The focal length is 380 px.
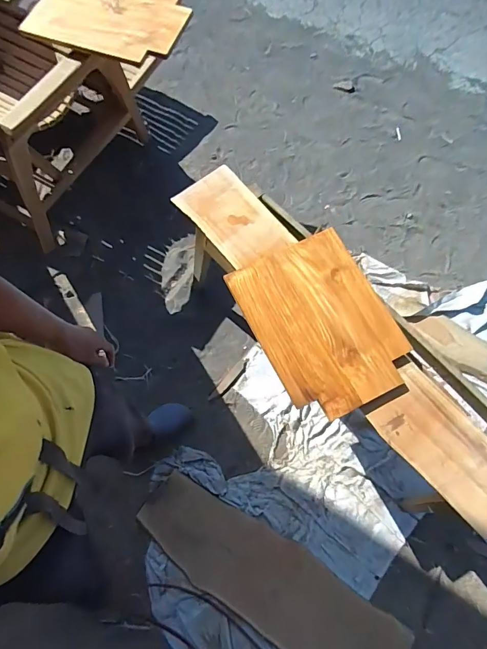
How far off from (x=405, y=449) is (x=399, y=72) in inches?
73.32

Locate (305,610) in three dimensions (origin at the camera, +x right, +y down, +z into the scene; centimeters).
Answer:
(19.8, 92.6, 118.7)

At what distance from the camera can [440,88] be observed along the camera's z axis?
194.7cm

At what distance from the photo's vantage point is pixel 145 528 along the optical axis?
4.025 feet

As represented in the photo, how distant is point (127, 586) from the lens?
44.95 inches

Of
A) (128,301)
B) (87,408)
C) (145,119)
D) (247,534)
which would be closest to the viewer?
(87,408)

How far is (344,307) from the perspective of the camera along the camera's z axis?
1079mm

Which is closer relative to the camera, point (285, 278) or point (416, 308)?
point (285, 278)

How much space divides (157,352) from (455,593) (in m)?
1.304

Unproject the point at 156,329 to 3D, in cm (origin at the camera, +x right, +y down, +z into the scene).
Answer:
(-34.4, 2.4, 149.4)

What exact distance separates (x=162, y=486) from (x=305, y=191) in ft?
4.437

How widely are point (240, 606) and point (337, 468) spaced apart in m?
0.553

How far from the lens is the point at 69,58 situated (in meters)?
1.250

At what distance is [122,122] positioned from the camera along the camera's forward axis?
5.415ft

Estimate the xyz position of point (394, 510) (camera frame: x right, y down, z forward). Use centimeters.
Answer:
(52.9, 65.8, 133.2)

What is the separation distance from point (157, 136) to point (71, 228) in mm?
603

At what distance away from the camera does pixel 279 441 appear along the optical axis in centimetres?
136.9

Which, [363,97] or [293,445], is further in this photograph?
[363,97]

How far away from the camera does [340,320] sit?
106.1cm

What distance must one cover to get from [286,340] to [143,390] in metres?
0.629

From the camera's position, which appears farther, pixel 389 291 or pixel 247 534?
pixel 389 291

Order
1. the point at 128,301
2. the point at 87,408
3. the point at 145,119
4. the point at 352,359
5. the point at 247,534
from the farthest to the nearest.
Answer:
1. the point at 145,119
2. the point at 128,301
3. the point at 247,534
4. the point at 352,359
5. the point at 87,408

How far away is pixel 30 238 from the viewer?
152.3cm
